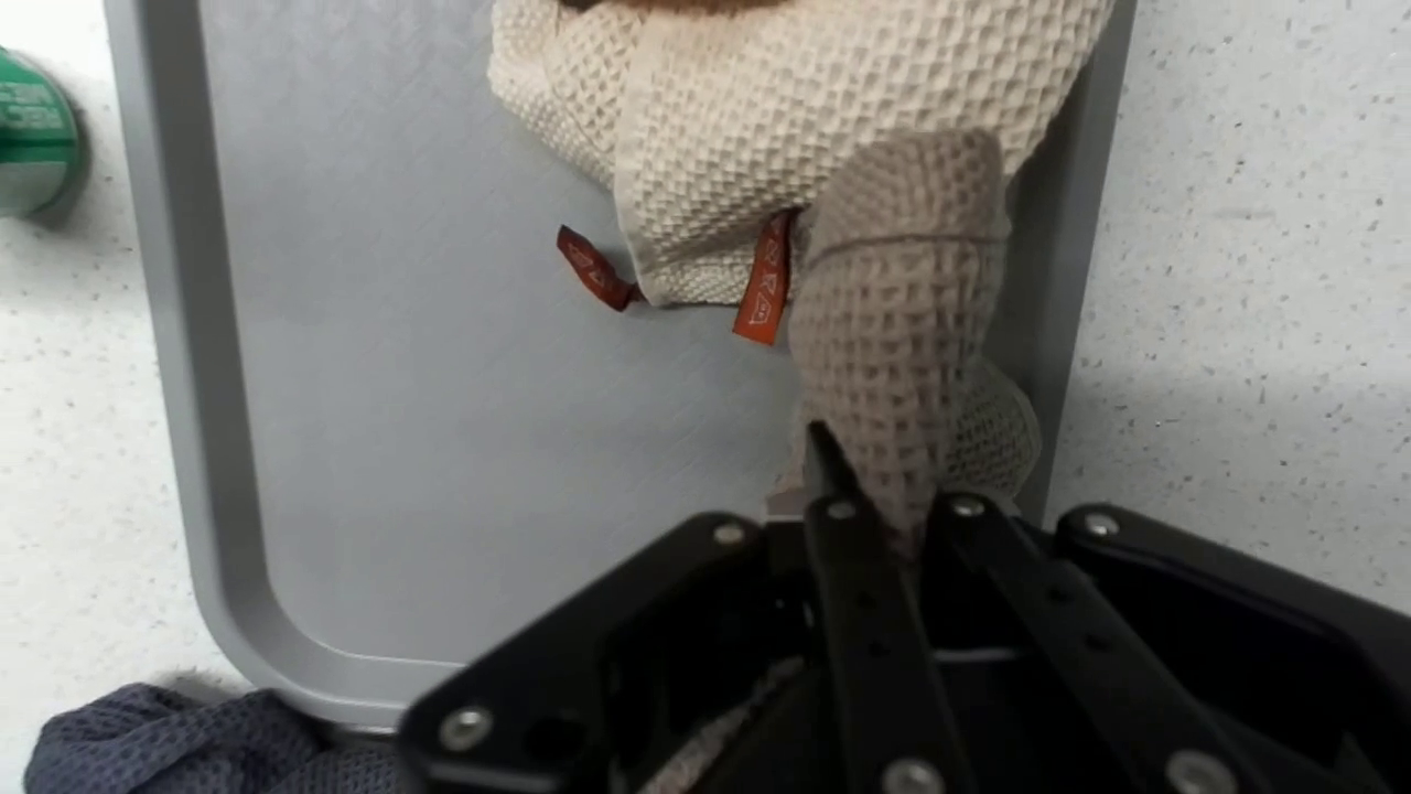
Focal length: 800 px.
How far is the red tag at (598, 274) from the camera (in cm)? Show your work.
Real size: about 3.2 cm
Edge pixels: (558, 236), (629, 303)
Size in the image = sqrt((629 - 558)^2 + (303 - 236)^2) = 98 px
Distance from the camera = focal length * real size / size in the image = 800 * 3.2 / 98 = 26.1 cm
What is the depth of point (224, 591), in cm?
30.3
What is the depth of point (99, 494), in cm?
31.3
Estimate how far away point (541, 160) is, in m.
0.265
